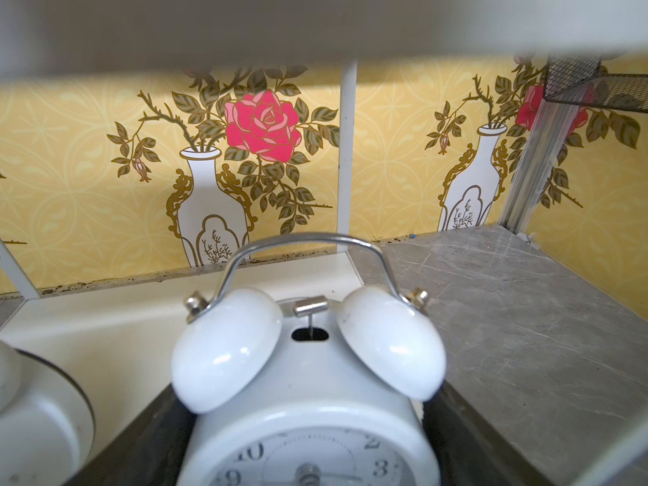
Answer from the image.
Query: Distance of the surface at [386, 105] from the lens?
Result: 48.3 cm
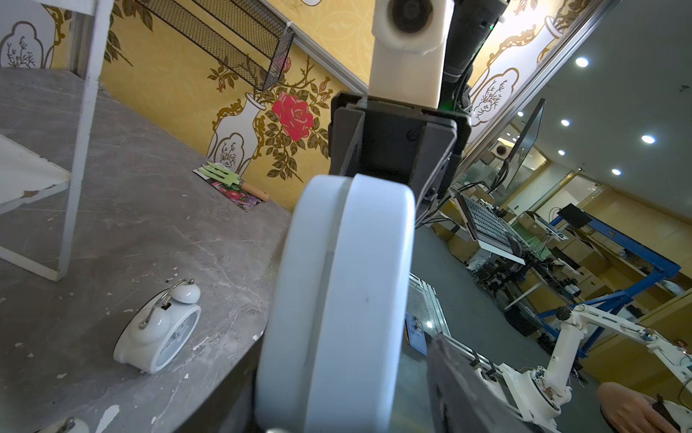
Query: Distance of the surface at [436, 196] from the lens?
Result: 19.4 cm
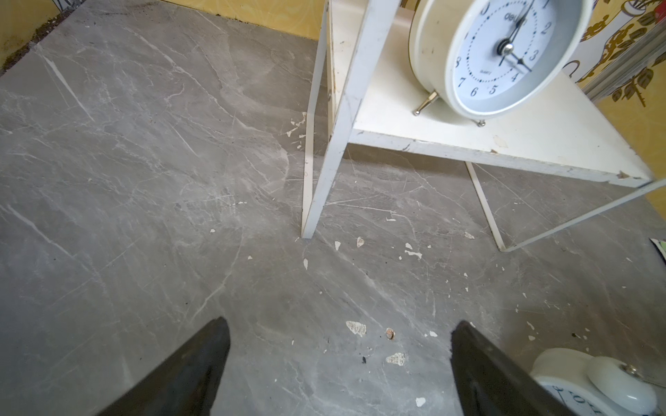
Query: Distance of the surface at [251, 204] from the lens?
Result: 27.8 cm
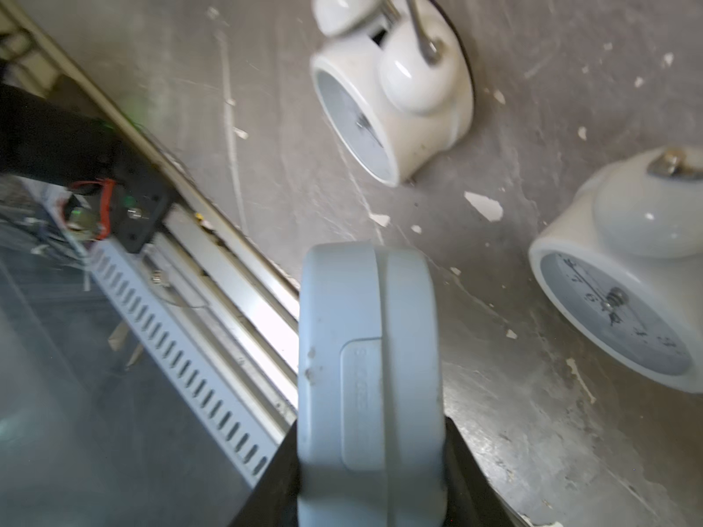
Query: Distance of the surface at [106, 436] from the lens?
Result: 27.9 cm
